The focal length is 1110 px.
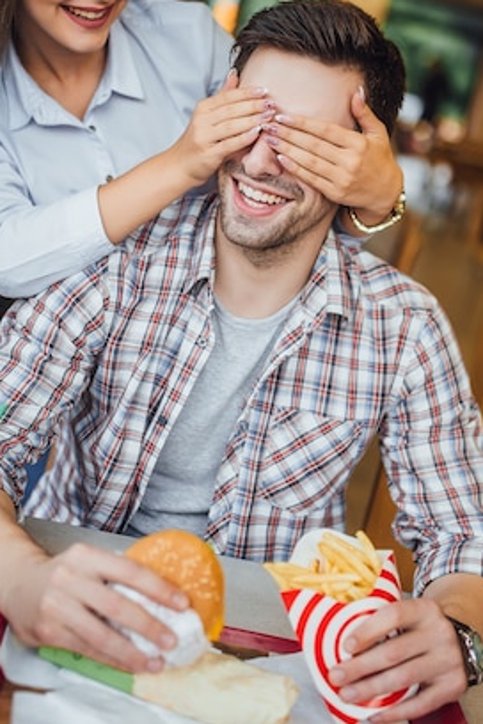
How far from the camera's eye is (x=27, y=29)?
1769 mm

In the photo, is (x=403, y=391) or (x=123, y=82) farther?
(x=123, y=82)

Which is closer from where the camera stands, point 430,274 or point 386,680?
point 386,680

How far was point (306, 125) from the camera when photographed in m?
1.40

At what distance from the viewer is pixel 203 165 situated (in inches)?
55.5

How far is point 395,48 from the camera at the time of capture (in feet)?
5.33

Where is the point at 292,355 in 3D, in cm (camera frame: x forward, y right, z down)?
(156, 7, -1)

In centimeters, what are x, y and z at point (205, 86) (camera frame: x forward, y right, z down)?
(202, -7, -51)

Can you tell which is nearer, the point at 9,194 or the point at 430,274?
the point at 9,194

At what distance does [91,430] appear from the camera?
1.60 meters

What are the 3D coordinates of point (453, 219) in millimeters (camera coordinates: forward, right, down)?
(12740, 2427, -1638)

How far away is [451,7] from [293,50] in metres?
15.2

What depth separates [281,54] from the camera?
1.51m

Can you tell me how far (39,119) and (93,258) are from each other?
36cm

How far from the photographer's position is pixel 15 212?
1.59m

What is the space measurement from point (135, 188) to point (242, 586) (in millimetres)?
541

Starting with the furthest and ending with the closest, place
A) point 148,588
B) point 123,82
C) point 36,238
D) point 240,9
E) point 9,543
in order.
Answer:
point 240,9, point 123,82, point 36,238, point 9,543, point 148,588

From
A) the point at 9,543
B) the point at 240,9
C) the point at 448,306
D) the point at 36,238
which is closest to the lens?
the point at 9,543

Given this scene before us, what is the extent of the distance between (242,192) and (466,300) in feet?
20.5

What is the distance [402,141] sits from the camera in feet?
51.0

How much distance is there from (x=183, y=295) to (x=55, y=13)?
50cm

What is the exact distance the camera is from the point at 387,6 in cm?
1459

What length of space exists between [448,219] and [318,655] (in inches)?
473
